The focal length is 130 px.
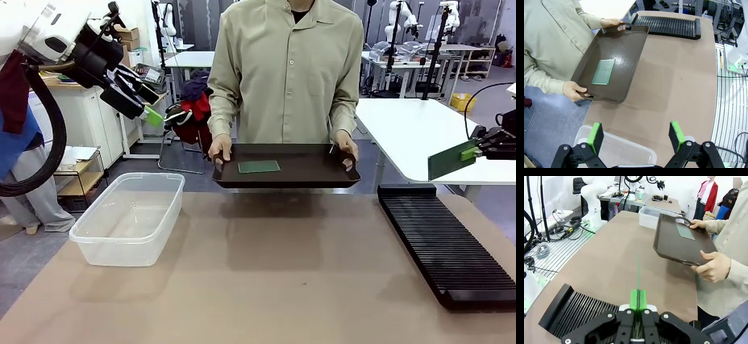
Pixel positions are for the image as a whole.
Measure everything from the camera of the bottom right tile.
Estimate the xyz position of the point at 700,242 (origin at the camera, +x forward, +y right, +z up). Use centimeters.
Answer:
(51.6, 29.3, 9.4)

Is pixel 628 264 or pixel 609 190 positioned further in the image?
pixel 609 190

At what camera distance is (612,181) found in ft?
9.442

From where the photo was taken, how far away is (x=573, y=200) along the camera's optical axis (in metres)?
3.009

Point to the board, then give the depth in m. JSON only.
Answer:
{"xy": [672, 243], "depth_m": 0.461}

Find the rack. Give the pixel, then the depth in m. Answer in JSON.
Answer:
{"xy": [584, 313], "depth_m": 0.345}

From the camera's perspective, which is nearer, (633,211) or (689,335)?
(689,335)

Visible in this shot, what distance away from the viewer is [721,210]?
1.676 m

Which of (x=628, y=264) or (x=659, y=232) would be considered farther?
(x=628, y=264)

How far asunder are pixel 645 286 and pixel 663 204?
6.239 ft

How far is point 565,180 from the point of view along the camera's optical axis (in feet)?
7.668

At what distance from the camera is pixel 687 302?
1.473 ft

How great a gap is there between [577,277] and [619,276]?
6.86 inches

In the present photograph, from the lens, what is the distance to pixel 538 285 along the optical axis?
52.2 cm

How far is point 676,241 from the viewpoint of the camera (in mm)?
481

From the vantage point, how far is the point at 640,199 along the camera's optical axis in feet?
6.475

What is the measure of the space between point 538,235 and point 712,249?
1.251m

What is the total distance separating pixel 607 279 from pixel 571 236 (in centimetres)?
67.6

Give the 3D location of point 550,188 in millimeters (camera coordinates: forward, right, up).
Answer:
(795, -780, 677)
